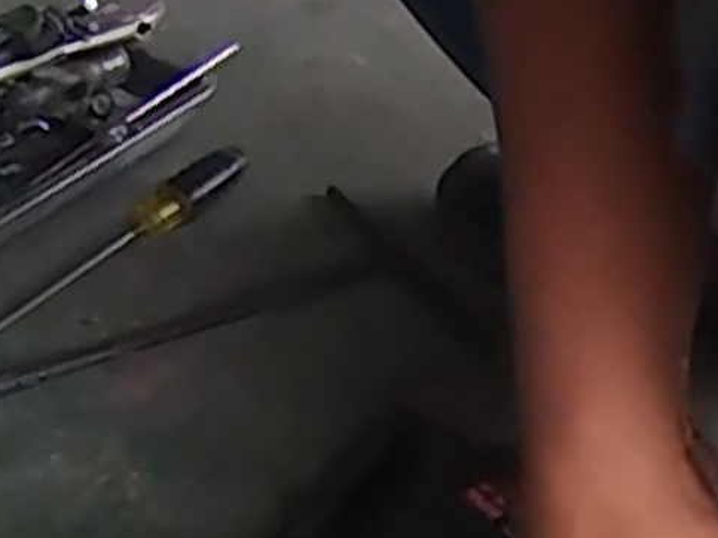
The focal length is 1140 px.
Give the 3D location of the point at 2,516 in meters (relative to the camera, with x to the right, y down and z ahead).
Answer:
(-0.193, 0.135, 0.595)

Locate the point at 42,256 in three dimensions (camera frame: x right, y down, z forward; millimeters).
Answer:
(-225, -10, 797)

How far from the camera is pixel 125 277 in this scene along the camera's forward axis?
764 mm

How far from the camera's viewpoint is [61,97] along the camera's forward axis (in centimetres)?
87.3

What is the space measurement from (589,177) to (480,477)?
23.7 cm

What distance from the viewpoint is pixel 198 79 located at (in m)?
0.890

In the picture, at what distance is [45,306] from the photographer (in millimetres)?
720

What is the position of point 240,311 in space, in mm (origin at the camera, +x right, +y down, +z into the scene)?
(-76, 27, 731)

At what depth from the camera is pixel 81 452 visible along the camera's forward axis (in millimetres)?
636

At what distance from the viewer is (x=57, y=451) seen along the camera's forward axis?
2.081 feet

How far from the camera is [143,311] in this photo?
2.414ft

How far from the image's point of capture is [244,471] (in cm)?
61.8

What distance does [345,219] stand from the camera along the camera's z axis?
0.838m

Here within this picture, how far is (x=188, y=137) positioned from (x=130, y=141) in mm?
57
